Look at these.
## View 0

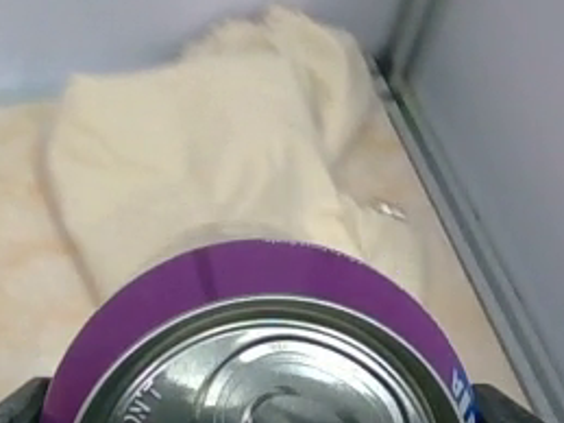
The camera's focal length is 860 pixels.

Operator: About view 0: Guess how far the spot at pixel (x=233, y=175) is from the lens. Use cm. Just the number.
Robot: 55.4
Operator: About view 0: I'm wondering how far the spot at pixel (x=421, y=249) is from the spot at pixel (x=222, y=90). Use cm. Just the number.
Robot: 17.9
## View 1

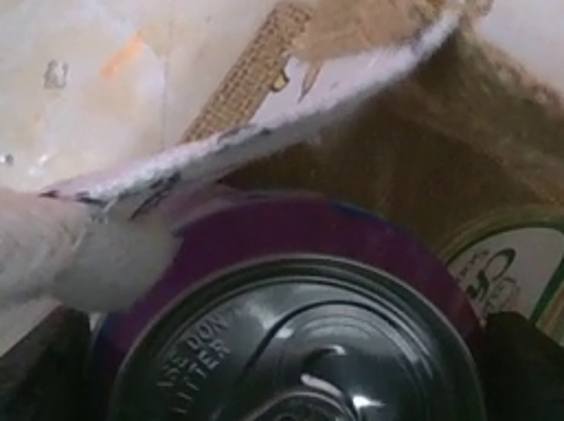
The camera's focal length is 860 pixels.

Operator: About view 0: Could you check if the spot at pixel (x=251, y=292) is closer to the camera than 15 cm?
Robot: yes
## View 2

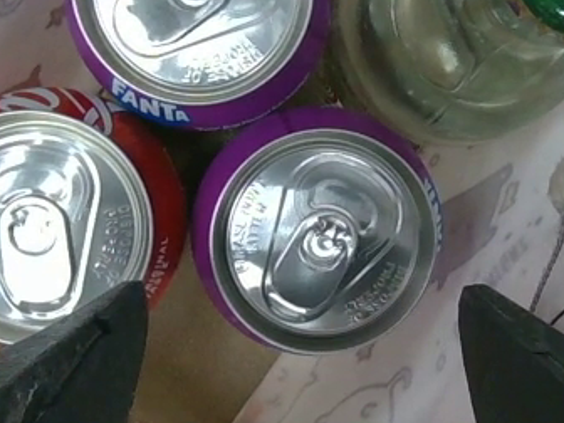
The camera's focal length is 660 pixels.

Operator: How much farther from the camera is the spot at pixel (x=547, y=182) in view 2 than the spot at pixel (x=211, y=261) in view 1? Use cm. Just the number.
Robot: 3.1
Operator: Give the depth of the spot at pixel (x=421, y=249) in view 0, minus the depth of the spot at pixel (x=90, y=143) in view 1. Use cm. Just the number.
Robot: 38.4
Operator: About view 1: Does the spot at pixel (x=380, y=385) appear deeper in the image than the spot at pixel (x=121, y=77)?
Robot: no
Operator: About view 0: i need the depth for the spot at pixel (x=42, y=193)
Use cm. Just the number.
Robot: 59.7
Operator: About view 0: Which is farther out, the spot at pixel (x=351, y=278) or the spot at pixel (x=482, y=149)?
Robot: spot at pixel (x=482, y=149)
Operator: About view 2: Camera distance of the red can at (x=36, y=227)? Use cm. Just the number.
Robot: 15.1
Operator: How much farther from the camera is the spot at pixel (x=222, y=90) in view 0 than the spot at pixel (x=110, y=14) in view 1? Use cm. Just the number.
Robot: 35.6
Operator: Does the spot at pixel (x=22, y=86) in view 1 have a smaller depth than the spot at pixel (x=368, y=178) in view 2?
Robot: no
